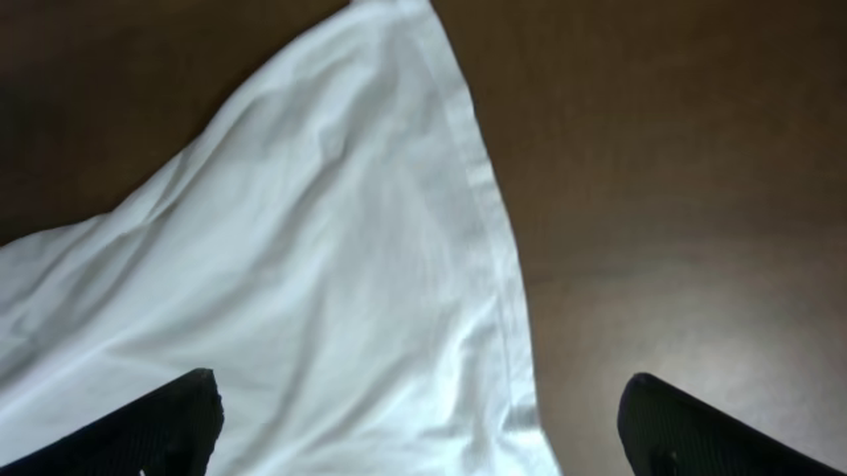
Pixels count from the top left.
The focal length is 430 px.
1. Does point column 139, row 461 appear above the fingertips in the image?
No.
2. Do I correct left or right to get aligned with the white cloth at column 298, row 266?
Left.
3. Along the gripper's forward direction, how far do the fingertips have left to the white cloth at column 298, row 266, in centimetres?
21.6 centimetres.
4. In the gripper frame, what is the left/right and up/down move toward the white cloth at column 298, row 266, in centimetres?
9.4 centimetres to the left / 8.6 centimetres down.
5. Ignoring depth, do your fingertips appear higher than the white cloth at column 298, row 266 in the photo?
No.
